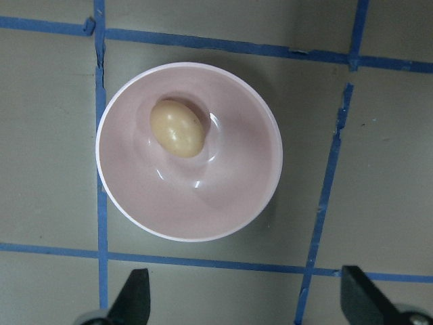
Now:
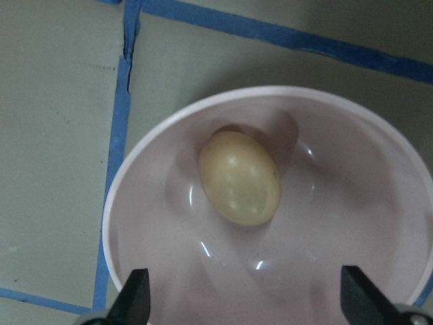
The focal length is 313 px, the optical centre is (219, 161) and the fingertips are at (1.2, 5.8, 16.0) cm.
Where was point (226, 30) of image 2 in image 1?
[157, 42]
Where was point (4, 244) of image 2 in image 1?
[31, 209]
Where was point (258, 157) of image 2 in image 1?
[185, 113]
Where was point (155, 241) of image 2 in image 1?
[132, 177]
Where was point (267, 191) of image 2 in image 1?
[194, 134]
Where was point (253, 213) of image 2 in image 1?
[188, 150]
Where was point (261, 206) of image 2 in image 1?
[192, 144]
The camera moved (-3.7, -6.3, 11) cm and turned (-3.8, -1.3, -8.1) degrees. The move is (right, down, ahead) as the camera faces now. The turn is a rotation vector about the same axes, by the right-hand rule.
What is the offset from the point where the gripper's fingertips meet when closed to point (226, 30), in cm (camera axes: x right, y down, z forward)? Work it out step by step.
Match in image 1: (157, 42)
Lens distortion: small
Without the rotation = (157, 42) rotated by (3.8, 1.3, 8.1) degrees = (182, 11)
Disparity in x = 182 − 226 = -44 px
Pixels from centre = 182 − 219 = -37 px
Depth = (focal length × move right − pixels from centre × move ahead) ÷ disparity = (313 × (-3.7) − (-37) × 11) ÷ (-44) = (-1158.1 − (-407)) ÷ (-44) = -751.1 ÷ (-44) = 17.1 cm
Right of the camera = (x − centre x) × depth ÷ focal length = (226 − 219) × 17.1 ÷ 313 = 0.4 cm
Down from the camera = (y − centre y) × depth ÷ focal length = (30 − 161) × 17.1 ÷ 313 = -7.2 cm
Offset = (right, down, depth) − fingertips = (0.4, -7.2, 17.1) − (1.2, 5.8, 16.0) = (-0.8, -13.0, 1.1) cm
If I closed now, would that point be between the fingertips? no
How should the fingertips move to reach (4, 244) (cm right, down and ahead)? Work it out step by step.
Match in image 1: (31, 209)
Lens distortion: small
Without the rotation = (31, 209) rotated by (3.8, 1.3, 8.1) degrees = (38, 162)
Disparity in y = 162 − 244 = -82 px
Pixels from centre = 162 − 161 = 1 px
Depth = (focal length × move down − pixels from centre × move ahead) ÷ disparity = (313 × (-6.3) − 1 × 11) ÷ (-82) = (-1971.9 − 11) ÷ (-82) = -1982.9 ÷ (-82) = 24.2 cm
Right of the camera = (x − centre x) × depth ÷ focal length = (4 − 219) × 24.2 ÷ 313 = -16.6 cm
Down from the camera = (y − centre y) × depth ÷ focal length = (244 − 161) × 24.2 ÷ 313 = 6.4 cm
Offset = (right, down, depth) − fingertips = (-16.6, 6.4, 24.2) − (1.2, 5.8, 16.0) = (-17.8, 0.6, 8.2) cm
If I closed now, would that point be between the fingertips? no
